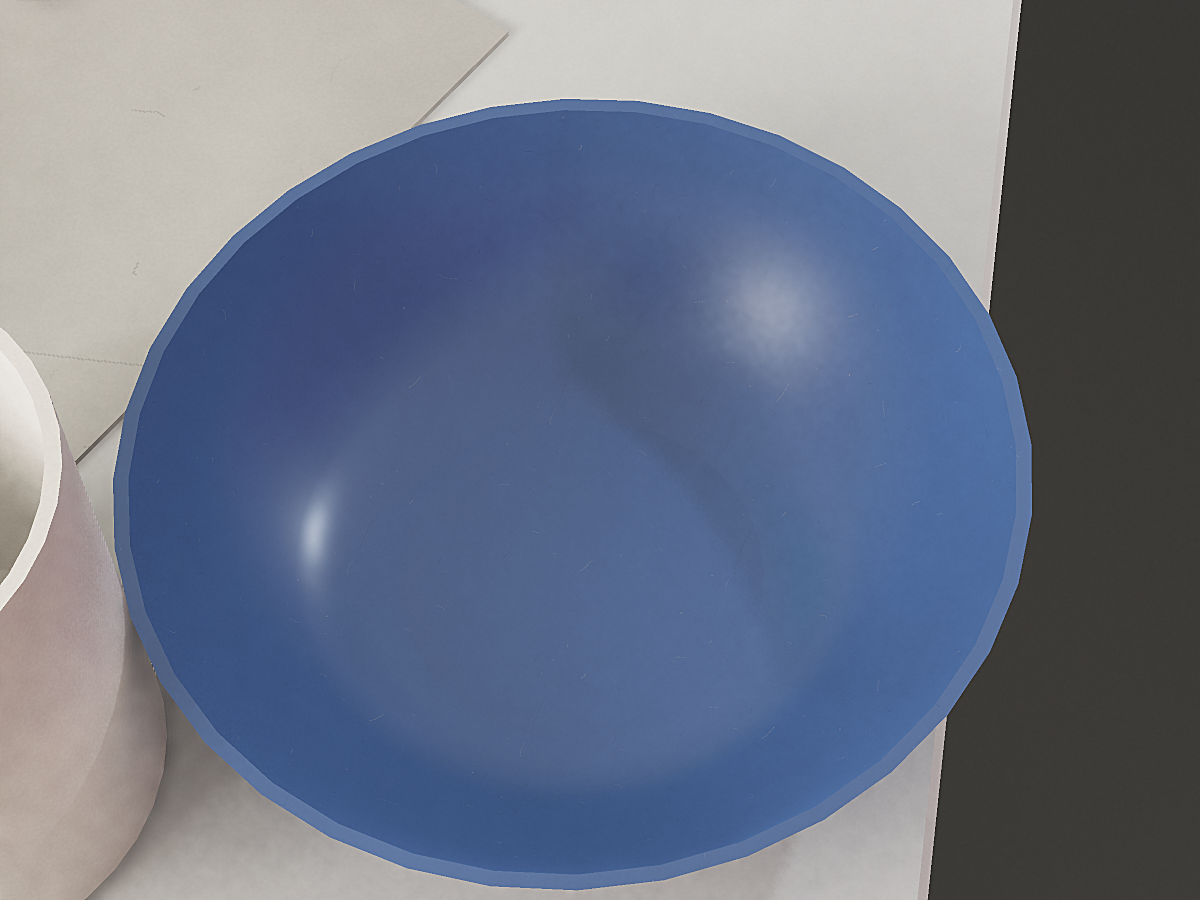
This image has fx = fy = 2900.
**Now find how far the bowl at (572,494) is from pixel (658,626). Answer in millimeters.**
36

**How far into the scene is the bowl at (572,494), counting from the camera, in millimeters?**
610

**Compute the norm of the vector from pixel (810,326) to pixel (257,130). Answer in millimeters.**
144

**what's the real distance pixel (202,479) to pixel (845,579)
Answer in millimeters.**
132

